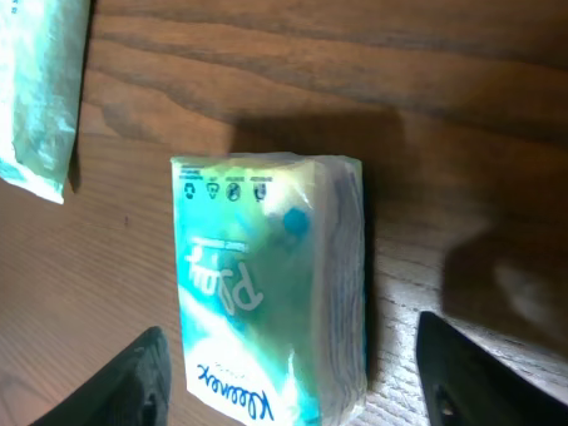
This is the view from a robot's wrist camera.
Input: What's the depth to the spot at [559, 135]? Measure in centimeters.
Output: 8 cm
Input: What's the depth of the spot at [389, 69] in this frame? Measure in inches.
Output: 4 in
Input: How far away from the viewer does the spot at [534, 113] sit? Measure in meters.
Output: 0.08 m
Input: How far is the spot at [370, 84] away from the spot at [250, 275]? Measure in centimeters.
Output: 6 cm
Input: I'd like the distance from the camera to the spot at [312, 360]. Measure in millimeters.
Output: 95 mm
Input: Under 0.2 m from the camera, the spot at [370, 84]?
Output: yes
